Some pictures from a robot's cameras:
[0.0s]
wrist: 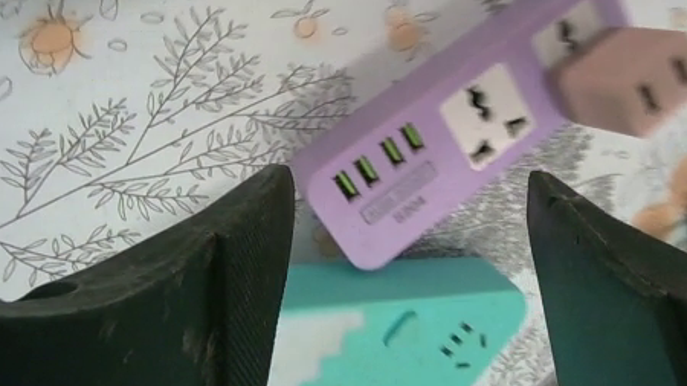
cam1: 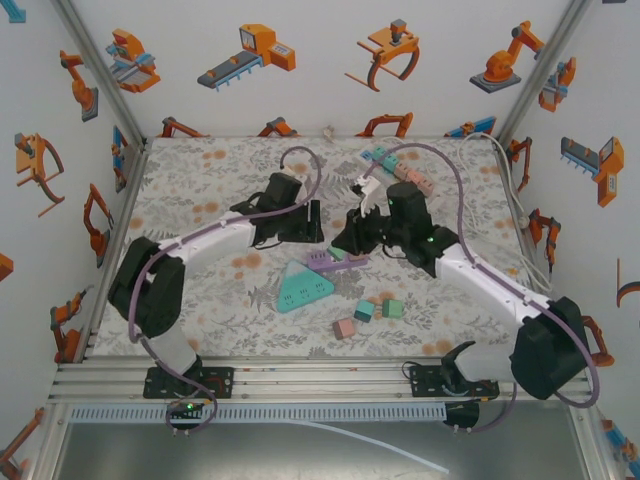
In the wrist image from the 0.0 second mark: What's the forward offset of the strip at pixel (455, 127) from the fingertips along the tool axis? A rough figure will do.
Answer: I'd say 0.07 meters.
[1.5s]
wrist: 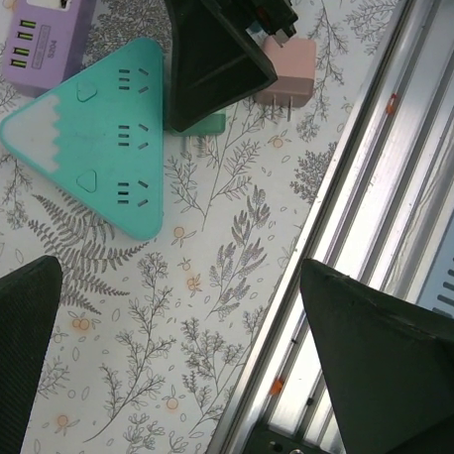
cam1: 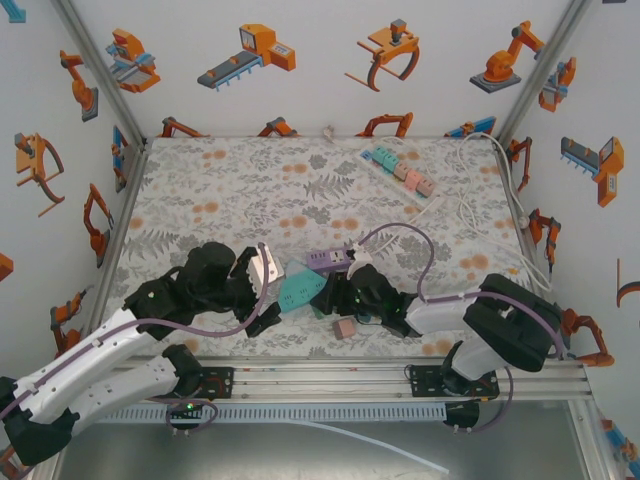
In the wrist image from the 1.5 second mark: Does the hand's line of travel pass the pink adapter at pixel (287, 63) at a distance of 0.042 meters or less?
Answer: no
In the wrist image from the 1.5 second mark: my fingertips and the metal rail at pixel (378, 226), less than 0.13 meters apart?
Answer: no
